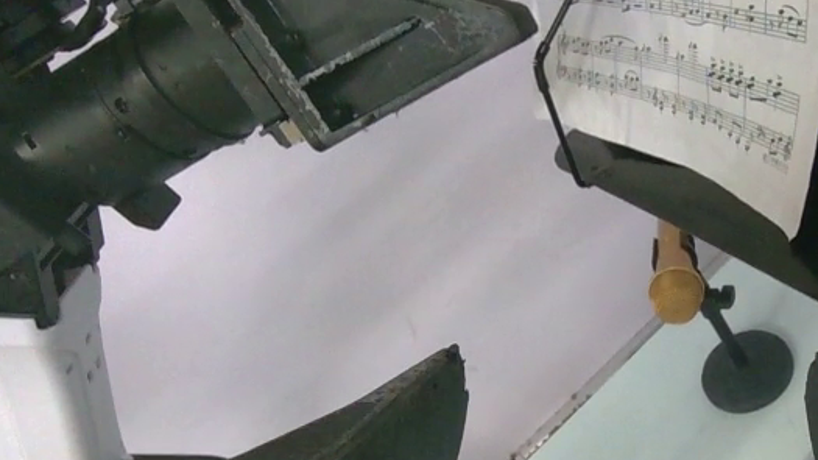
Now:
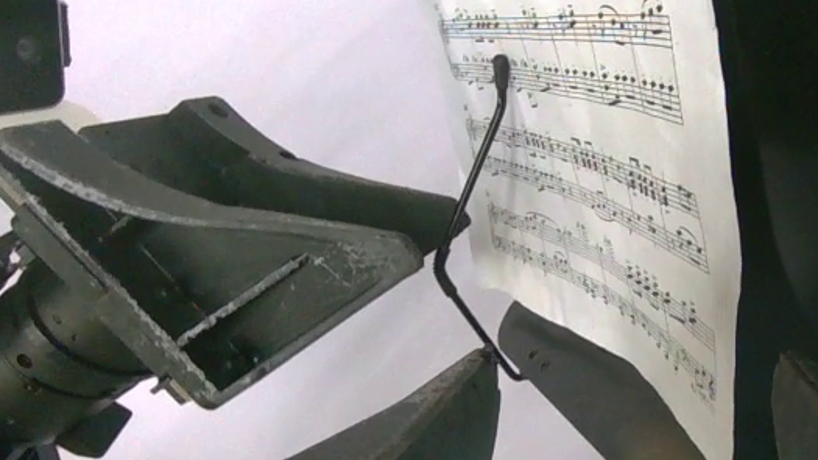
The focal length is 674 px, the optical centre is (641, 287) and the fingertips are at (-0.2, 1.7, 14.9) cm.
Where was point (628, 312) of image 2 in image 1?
[699, 114]
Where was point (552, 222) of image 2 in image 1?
[630, 41]
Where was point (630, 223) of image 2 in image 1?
[725, 20]
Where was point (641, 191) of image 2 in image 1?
out of view
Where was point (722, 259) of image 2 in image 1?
out of view
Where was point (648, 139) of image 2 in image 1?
out of view
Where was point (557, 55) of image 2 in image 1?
out of view
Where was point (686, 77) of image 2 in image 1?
out of view
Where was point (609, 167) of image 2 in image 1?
out of view
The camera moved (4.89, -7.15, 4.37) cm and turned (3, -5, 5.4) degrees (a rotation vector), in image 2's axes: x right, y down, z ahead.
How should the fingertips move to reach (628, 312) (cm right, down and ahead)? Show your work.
In image 1: (699, 114)
Lens distortion: small
Corrected for the turn = (699, 114) rotated by (-3, 5, -5.4) degrees = (743, 142)
Shift in y = 142 - 312 = -170 px
Pixels from centre = 142 - 287 = -145 px
Depth = (focal length * move down - pixels from centre * move ahead) / shift = (674 * (-7.15) - (-145) * 4.37) / (-170) = (-4819.1 - (-633.65)) / (-170) = -4185.45 / (-170) = 24.6 cm
Right of the camera = (x - centre x) * depth / focal length = (628 - 641) * 24.6 / 674 = -0.5 cm
Down from the camera = (y - centre y) * depth / focal length = (312 - 287) * 24.6 / 674 = 0.9 cm
Offset = (right, down, depth) - fingertips = (-0.5, 0.9, 24.6) - (-0.2, 1.7, 14.9) = (-0.3, -0.8, 9.7) cm
Between the fingers? no
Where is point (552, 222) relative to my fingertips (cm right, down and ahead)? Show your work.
In image 1: (630, 41)
Lens distortion: small
Corrected for the turn = (630, 41) rotated by (-3, 5, -5.4) degrees = (667, 79)
Shift in y = 79 - 222 = -143 px
Pixels from centre = 79 - 287 = -208 px
Depth = (focal length * move down - pixels from centre * move ahead) / shift = (674 * (-7.15) - (-208) * 4.37) / (-143) = (-4819.1 - (-908.96)) / (-143) = -3910.14 / (-143) = 27.3 cm
Right of the camera = (x - centre x) * depth / focal length = (552 - 641) * 27.3 / 674 = -3.6 cm
Down from the camera = (y - centre y) * depth / focal length = (222 - 287) * 27.3 / 674 = -2.6 cm
Offset = (right, down, depth) - fingertips = (-3.6, -2.6, 27.3) - (-0.2, 1.7, 14.9) = (-3.4, -4.3, 12.4) cm
Between the fingers? no
